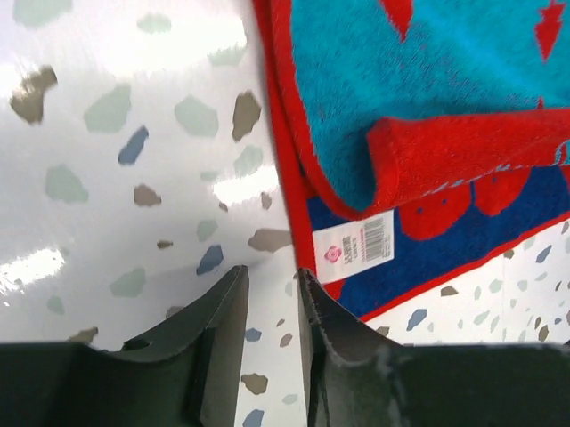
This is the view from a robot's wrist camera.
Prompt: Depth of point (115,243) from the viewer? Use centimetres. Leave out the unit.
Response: 13.8

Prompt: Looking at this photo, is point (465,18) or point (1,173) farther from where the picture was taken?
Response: point (465,18)

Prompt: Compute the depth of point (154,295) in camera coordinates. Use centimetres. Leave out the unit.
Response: 15.1

